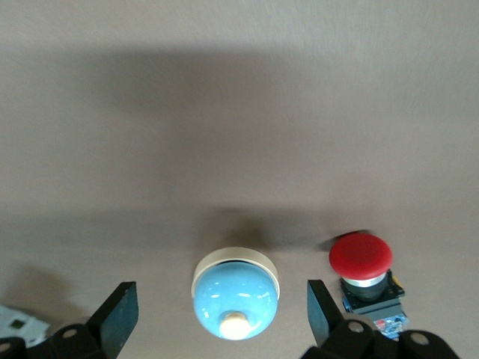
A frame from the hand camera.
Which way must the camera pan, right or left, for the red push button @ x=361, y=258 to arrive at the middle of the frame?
right
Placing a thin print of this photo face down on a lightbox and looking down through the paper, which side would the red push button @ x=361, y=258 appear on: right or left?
left
